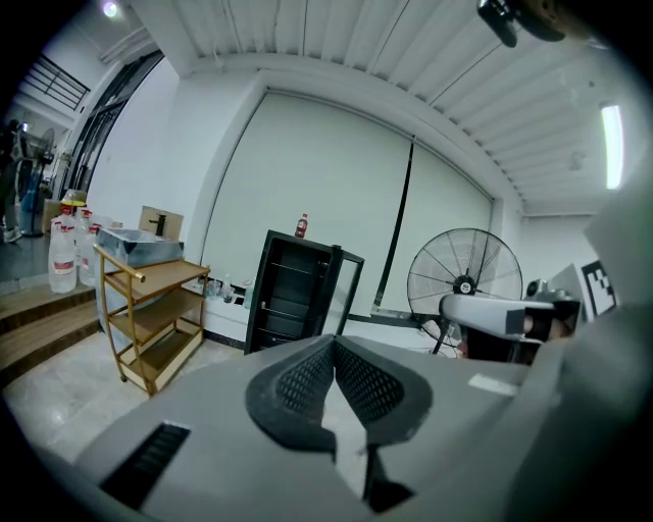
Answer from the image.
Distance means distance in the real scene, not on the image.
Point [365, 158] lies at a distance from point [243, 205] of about 1.3 metres.
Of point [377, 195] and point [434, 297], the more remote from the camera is point [377, 195].
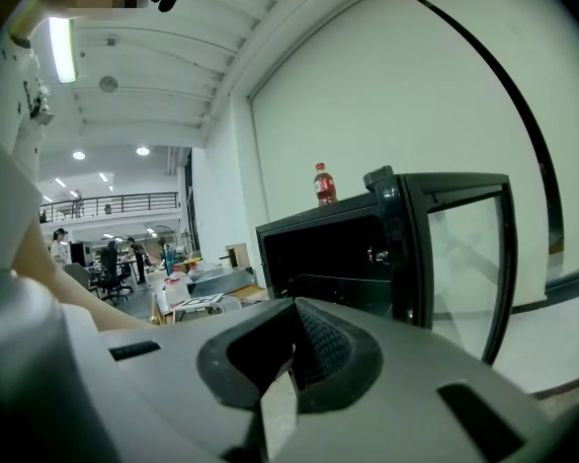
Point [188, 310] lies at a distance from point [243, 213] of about 1.1 metres.
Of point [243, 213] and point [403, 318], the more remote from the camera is point [243, 213].
